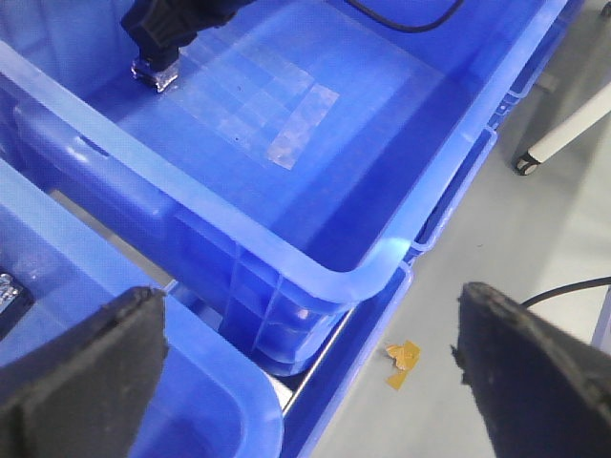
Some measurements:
I need to move sideways to line up with the crate @ x=281, y=180, and the move is 0.8 inches to the left.
In the gripper's forward direction, the gap from the tips to the crate @ x=281, y=180 measures 13.9 inches.
